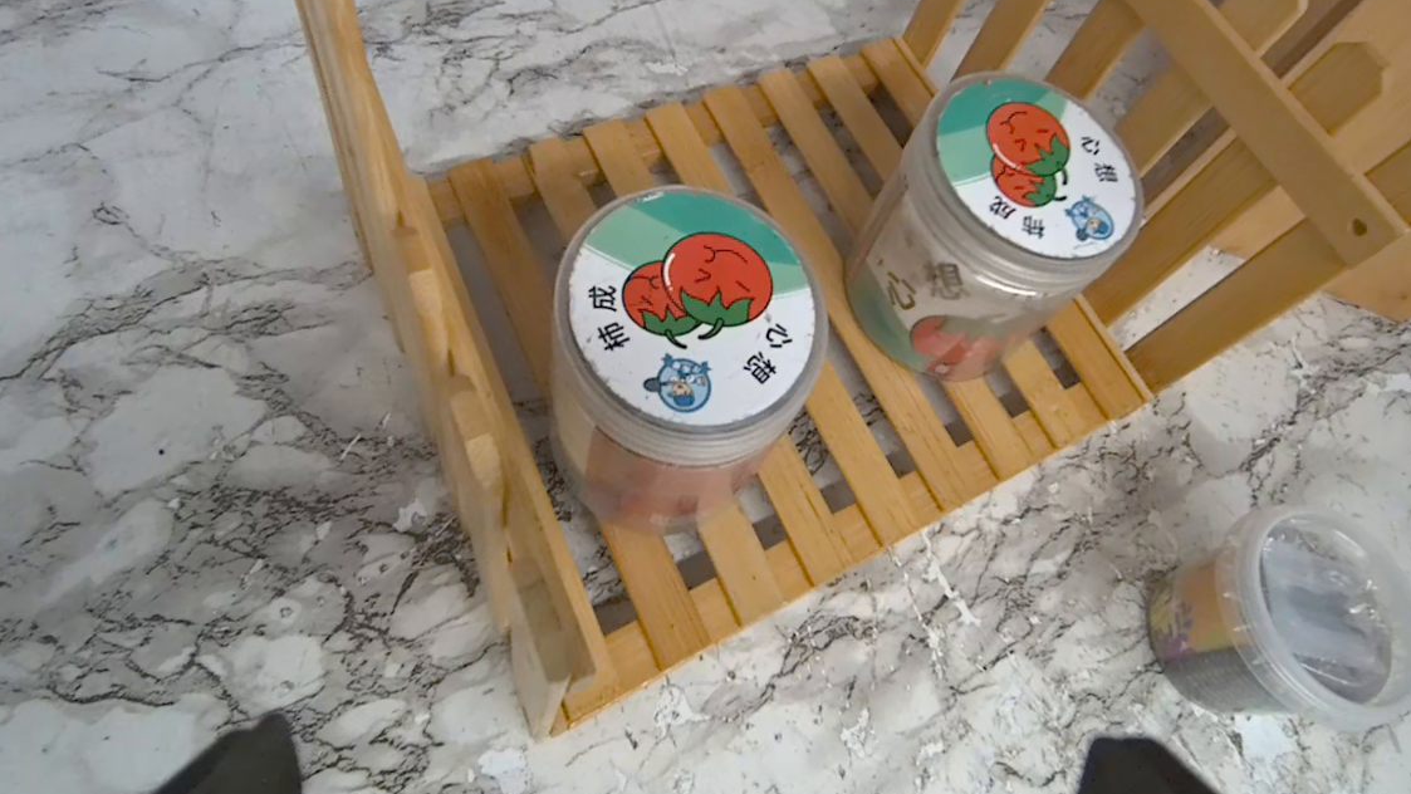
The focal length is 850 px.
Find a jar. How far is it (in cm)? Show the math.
Pixel: (1004, 220)
Edge pixels: (897, 169), (1077, 295)
Apparent span = √((1077 - 897)² + (295 - 169)²) = 220 px
True span ≈ 7.3 cm
Depth = focal length × true span / apparent span = 850 × 7.3 / 220 = 28.2 cm
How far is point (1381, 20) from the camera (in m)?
0.33
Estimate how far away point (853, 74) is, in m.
0.43
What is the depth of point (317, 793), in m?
0.27
